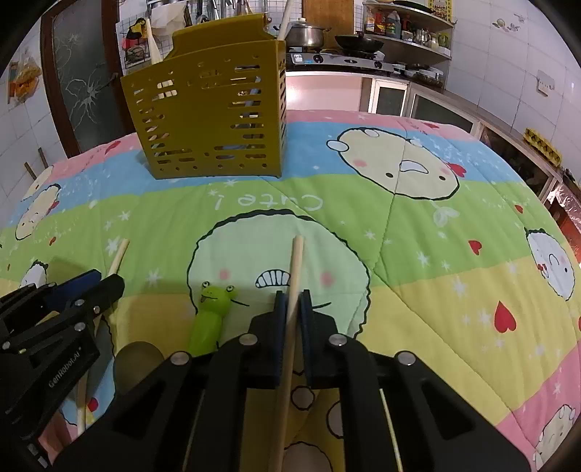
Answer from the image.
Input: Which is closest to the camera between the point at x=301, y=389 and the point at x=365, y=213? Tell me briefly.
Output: The point at x=301, y=389.
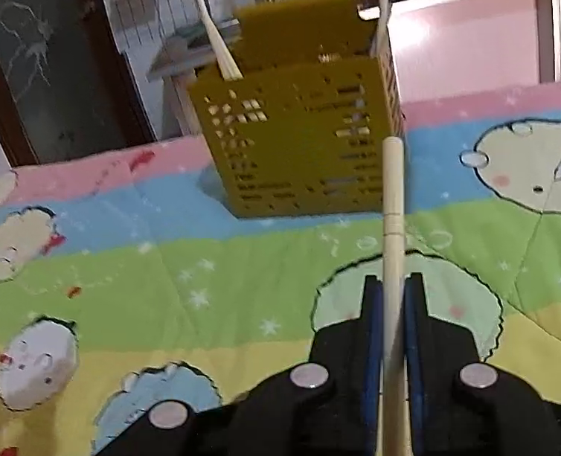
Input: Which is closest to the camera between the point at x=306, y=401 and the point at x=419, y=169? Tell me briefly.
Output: The point at x=306, y=401.
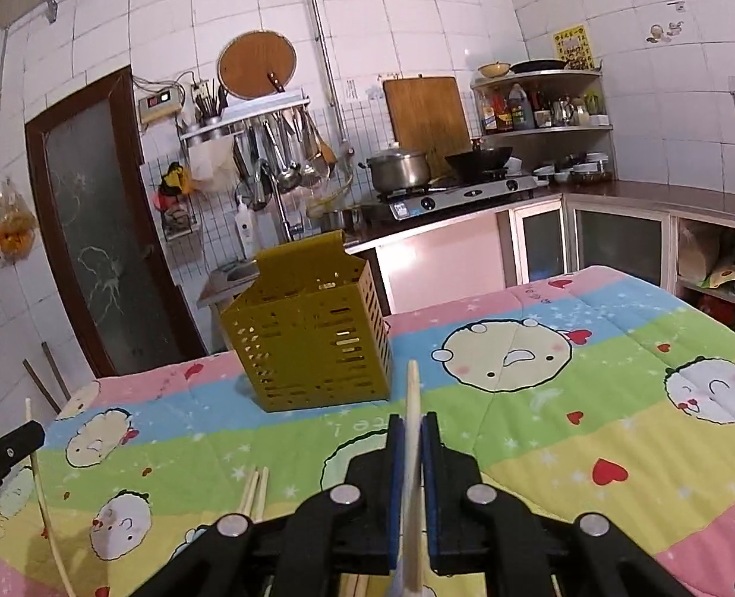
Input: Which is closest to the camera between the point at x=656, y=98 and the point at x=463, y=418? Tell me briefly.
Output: The point at x=463, y=418.
